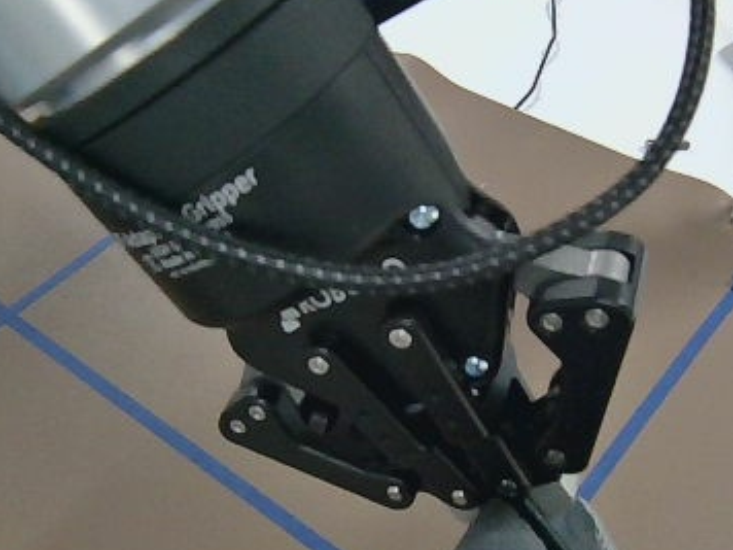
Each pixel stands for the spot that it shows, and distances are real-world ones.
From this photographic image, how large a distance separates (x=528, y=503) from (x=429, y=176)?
96 millimetres

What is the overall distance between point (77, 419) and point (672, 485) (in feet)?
1.217

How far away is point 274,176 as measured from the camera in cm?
19.7

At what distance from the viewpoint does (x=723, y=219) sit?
2.272 feet

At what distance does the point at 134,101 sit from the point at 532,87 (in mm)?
854

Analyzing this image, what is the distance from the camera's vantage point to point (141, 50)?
0.181 m

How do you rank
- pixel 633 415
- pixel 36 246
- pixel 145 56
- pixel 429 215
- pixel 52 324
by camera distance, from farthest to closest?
pixel 36 246
pixel 52 324
pixel 633 415
pixel 429 215
pixel 145 56

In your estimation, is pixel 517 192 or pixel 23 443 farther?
pixel 517 192

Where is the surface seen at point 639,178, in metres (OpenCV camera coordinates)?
(0.056, -0.020, 0.196)

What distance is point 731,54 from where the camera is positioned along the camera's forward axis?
1.000 m

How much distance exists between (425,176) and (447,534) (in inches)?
14.54

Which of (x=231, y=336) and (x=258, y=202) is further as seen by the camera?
(x=231, y=336)

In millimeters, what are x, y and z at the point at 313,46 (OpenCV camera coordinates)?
(-10, -45, 190)

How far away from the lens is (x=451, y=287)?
19.8 cm

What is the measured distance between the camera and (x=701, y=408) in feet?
1.897

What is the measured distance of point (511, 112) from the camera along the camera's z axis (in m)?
0.804

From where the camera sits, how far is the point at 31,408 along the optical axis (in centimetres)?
62.2

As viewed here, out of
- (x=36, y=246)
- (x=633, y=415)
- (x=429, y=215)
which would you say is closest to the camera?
(x=429, y=215)

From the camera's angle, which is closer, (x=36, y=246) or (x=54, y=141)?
(x=54, y=141)

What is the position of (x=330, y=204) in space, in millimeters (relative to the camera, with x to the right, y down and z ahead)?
(-7, -15, 201)

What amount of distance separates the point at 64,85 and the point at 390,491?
13.8 centimetres

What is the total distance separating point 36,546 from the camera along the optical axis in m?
0.551

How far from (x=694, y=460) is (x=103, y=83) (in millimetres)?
468
